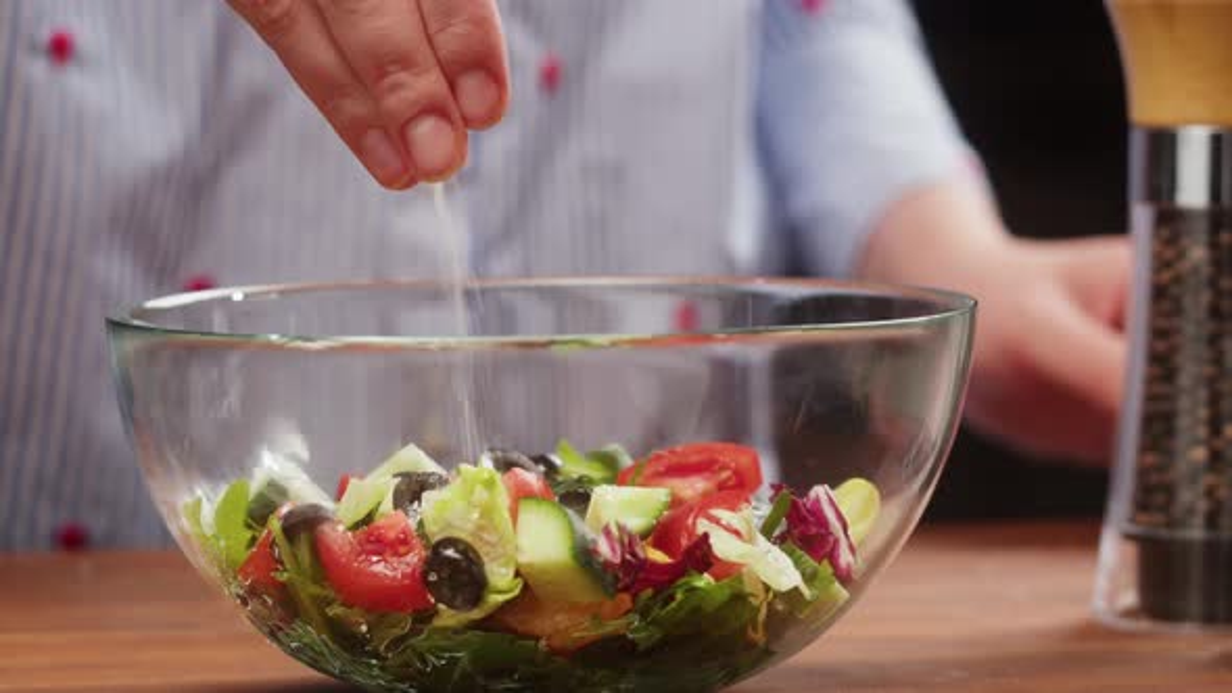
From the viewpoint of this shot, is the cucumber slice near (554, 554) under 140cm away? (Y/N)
Y.

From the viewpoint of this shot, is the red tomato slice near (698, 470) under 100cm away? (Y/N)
Y.

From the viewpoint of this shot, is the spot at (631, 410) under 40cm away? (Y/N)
N.

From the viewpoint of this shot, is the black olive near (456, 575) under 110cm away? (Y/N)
Y.

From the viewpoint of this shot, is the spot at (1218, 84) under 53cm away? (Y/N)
N.

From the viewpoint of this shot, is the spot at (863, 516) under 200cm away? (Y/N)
Y.

